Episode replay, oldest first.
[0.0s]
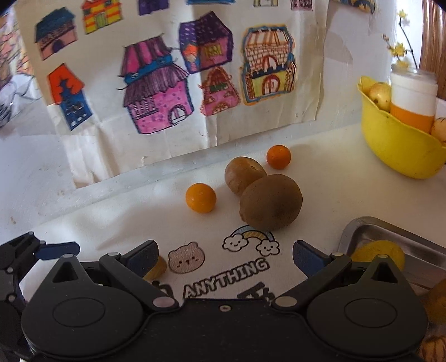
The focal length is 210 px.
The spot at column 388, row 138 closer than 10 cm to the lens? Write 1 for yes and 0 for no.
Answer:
0
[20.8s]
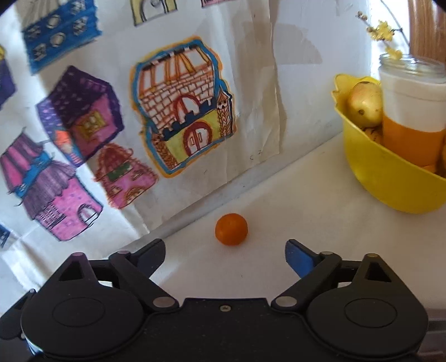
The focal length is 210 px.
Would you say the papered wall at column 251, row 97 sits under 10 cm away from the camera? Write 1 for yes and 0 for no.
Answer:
0
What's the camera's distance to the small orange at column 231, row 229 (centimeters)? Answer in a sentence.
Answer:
The small orange at column 231, row 229 sits 20.2 cm from the camera.
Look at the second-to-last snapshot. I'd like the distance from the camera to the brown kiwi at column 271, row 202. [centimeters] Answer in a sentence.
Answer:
The scene depth at the brown kiwi at column 271, row 202 is 18.8 cm.
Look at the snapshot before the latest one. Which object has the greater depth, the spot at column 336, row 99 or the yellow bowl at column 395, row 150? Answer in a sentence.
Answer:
Given the spot at column 336, row 99 and the yellow bowl at column 395, row 150, the farther one from the lens is the spot at column 336, row 99.
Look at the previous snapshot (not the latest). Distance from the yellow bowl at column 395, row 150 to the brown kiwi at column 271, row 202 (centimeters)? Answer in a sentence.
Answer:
The distance from the brown kiwi at column 271, row 202 to the yellow bowl at column 395, row 150 is 21.0 cm.
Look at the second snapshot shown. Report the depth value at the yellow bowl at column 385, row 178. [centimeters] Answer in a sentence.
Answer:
The yellow bowl at column 385, row 178 appears at a camera distance of 16.0 cm.
